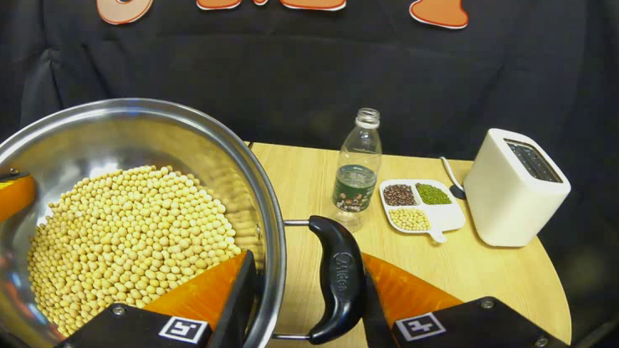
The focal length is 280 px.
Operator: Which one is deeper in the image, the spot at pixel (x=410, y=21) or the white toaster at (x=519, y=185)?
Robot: Between the spot at pixel (x=410, y=21) and the white toaster at (x=519, y=185), the one that lies farther from the camera is the spot at pixel (x=410, y=21).
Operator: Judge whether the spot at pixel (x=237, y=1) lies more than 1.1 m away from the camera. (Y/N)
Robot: N
